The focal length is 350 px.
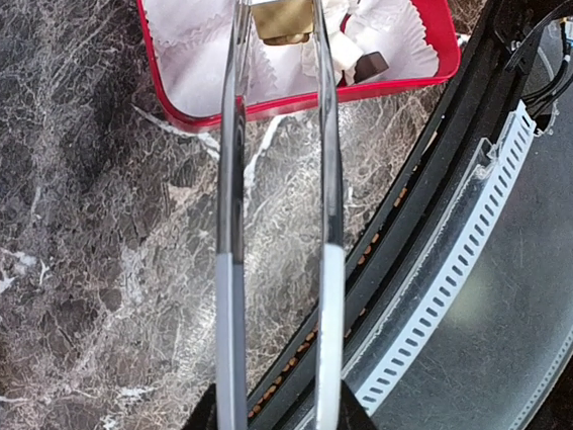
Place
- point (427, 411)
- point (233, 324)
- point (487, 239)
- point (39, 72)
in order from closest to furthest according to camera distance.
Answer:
point (233, 324), point (39, 72), point (487, 239), point (427, 411)

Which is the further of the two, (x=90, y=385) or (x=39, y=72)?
(x=90, y=385)

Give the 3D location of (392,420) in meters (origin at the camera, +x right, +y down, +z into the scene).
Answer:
(0.110, 0.209, 0.301)

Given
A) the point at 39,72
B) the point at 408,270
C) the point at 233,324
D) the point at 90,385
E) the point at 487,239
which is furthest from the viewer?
the point at 487,239

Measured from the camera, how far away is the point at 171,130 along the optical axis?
0.658ft

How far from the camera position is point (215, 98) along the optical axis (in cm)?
18.9

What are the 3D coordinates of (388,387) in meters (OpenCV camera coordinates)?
(0.097, 0.160, 0.289)

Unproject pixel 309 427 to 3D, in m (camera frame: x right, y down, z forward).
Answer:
(0.022, 0.179, 0.256)

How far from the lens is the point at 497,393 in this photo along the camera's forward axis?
0.360m

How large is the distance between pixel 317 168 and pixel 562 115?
33.5 centimetres

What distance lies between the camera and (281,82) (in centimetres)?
19.5

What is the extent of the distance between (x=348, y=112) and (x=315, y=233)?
8.7 centimetres

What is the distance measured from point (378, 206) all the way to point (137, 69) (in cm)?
19.3

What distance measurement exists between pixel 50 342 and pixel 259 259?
165 mm

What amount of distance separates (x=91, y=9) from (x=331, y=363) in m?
0.233

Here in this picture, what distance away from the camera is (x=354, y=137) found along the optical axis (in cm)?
23.8

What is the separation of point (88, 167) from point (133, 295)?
88 millimetres

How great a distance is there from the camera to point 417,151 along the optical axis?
25.7 centimetres

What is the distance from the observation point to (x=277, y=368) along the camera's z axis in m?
0.251

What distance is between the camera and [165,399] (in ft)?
0.751

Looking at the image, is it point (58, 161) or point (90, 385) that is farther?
point (90, 385)

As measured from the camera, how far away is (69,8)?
16.4 cm

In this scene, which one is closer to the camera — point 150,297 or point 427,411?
point 150,297
